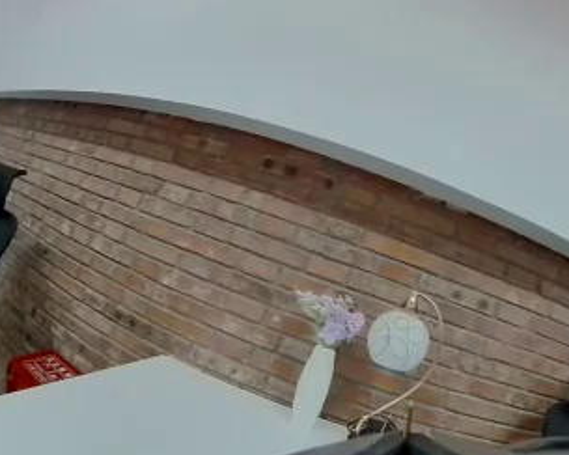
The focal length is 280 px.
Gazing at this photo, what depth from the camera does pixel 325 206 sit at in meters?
0.820

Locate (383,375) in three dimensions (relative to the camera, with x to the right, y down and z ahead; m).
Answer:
(0.242, 0.396, 0.653)

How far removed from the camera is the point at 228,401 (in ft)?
2.177

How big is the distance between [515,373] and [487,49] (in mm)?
1021

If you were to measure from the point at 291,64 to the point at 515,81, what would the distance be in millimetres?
651

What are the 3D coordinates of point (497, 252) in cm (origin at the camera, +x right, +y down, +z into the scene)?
(59.3, 4.9, 64.7)

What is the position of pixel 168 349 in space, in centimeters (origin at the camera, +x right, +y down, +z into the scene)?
(-36.9, 34.5, 84.7)

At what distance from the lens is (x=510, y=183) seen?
0.563 meters

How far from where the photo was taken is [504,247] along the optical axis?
2.114 feet

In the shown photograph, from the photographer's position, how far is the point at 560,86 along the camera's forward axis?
1.934 ft

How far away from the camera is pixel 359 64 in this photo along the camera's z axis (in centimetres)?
75.8

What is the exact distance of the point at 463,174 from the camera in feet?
1.974

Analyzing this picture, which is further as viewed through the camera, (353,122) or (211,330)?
(211,330)

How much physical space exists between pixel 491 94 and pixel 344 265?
2.131 ft

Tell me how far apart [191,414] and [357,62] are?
0.965 meters

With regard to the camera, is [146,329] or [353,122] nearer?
[353,122]

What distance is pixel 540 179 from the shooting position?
1.777 feet

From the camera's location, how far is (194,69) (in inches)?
35.59

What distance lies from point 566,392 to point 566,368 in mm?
85

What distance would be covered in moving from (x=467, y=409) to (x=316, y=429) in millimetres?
433

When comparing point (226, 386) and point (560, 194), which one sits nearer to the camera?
point (560, 194)
